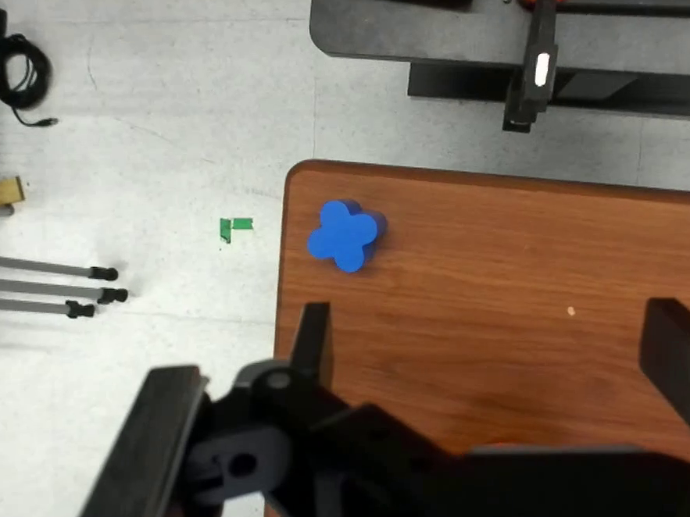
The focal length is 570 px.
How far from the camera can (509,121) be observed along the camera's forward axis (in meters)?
0.444

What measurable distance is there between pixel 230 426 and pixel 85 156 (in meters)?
1.313

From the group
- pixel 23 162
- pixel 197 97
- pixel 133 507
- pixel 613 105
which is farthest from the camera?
pixel 23 162

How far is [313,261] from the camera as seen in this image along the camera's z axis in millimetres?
390

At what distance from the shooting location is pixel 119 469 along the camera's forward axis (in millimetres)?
92

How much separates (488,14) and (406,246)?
169 mm

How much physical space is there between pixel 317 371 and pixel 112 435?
138.7 centimetres

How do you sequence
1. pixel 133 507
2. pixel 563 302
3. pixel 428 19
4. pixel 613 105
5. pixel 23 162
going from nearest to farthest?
pixel 133 507 → pixel 563 302 → pixel 428 19 → pixel 613 105 → pixel 23 162

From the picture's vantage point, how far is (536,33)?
0.349 m

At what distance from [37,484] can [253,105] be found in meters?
1.034

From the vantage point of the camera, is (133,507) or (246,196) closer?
(133,507)

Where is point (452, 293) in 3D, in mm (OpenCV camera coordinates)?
(70, 23, 370)

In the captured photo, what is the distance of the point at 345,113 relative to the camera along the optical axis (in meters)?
1.129

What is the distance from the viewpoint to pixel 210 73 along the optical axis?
3.902 feet

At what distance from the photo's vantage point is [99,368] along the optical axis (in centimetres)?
134.1

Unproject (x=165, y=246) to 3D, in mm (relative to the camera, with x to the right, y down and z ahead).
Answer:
(-385, -26, 1268)

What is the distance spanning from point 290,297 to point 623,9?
0.292 metres

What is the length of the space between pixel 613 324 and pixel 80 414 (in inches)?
51.87

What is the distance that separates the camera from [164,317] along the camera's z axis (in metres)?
1.288

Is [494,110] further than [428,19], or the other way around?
[494,110]

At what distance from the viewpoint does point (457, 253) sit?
0.365 meters

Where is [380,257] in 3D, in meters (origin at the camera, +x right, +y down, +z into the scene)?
(0.024, -0.001, 0.378)

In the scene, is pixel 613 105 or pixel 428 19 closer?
pixel 428 19
